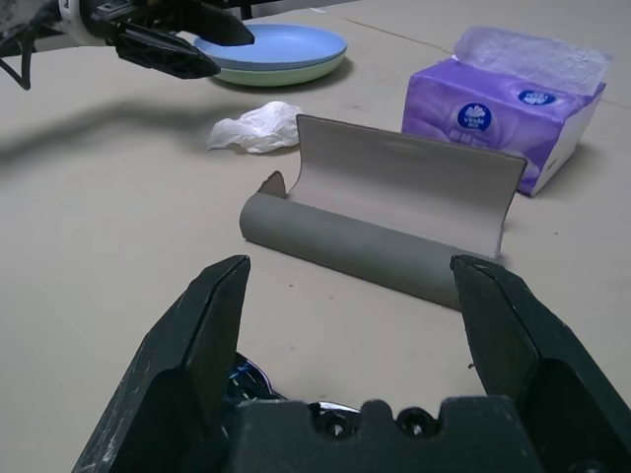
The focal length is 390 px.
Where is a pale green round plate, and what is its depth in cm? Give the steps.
Position in the image: (294, 76)
Edge pixels: (223, 81), (337, 66)
Apparent size = sqrt((337 - 223)^2 + (81 - 66)^2) = 115 px
Physical size ≈ 13.5 cm
Distance = focal length * physical size / apparent size = 390 * 13.5 / 115 = 45.8 cm
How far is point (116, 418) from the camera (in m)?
0.067
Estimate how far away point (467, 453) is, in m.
0.054
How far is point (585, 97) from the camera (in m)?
0.271
